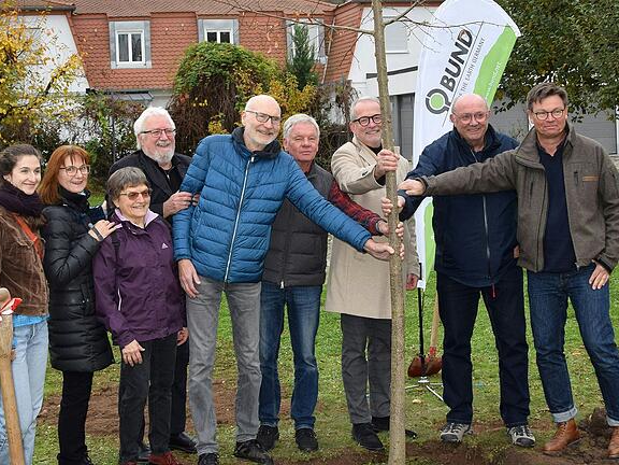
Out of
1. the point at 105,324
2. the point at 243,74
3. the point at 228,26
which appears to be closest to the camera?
the point at 105,324

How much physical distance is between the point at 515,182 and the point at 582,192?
16.2 inches

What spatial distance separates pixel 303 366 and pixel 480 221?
4.71 ft

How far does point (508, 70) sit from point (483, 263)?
49.3ft

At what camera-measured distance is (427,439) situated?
21.0 ft

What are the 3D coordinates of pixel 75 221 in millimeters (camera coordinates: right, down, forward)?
(-1301, -63, 5566)

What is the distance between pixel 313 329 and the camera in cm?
629

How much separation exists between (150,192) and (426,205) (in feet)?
8.90

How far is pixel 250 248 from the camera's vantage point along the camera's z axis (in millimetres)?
5801

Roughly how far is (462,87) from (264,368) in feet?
9.70

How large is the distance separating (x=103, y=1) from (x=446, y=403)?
33208 mm

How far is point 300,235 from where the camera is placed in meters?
6.19

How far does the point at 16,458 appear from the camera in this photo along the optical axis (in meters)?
4.71

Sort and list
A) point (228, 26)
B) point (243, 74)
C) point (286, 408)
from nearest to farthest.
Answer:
point (286, 408)
point (243, 74)
point (228, 26)

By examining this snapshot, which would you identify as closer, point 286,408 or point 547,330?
point 547,330

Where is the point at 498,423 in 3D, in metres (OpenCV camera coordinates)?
(1.26, 1.28, 6.70)

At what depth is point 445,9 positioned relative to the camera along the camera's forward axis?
773cm

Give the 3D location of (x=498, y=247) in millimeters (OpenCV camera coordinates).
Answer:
(1138, 88, 6035)

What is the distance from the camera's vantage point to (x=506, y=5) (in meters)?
20.2

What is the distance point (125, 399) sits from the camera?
18.7 feet

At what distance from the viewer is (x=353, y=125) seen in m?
6.30

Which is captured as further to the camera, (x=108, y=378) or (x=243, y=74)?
(x=243, y=74)
